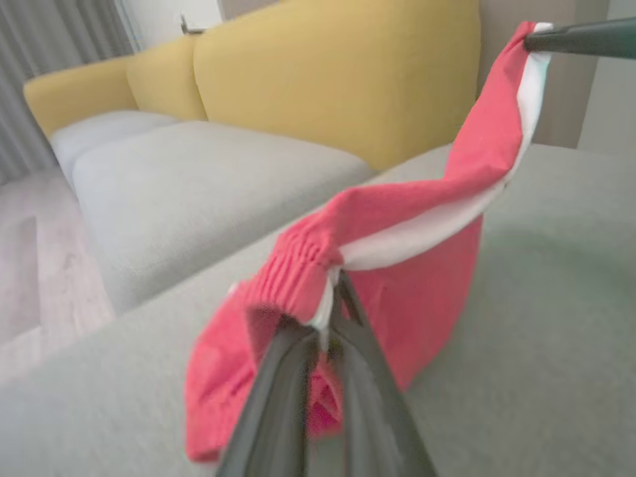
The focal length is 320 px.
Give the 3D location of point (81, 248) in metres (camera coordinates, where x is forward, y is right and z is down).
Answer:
(1.327, -0.977, 0.040)

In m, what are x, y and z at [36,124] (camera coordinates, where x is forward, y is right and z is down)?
(2.655, -2.331, -0.945)

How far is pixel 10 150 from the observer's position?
8.501ft

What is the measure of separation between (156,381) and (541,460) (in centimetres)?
25.5

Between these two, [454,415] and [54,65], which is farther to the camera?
[54,65]

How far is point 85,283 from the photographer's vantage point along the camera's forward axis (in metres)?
1.098

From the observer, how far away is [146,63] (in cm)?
179.9

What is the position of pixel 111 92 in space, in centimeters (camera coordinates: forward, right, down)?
(222.4, -140.9, -99.9)

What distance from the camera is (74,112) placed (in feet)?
7.161

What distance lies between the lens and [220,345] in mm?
219

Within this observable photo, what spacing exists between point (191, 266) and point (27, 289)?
104.5 centimetres

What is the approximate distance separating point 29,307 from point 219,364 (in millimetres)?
1226

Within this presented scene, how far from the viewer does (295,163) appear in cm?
70.0

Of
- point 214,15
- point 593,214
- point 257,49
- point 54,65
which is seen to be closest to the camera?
point 593,214

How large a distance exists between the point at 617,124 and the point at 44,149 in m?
3.683

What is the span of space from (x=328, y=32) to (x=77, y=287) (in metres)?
1.109

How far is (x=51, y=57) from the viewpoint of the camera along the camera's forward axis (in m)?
2.593

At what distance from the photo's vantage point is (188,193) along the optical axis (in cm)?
62.7

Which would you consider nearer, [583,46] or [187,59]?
[583,46]

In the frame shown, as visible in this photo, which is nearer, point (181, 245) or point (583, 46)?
point (583, 46)

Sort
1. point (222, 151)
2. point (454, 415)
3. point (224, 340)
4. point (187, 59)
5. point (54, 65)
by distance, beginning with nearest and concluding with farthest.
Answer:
point (454, 415) → point (224, 340) → point (222, 151) → point (187, 59) → point (54, 65)

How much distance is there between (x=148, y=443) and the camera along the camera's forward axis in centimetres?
19.9

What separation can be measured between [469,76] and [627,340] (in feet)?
2.410
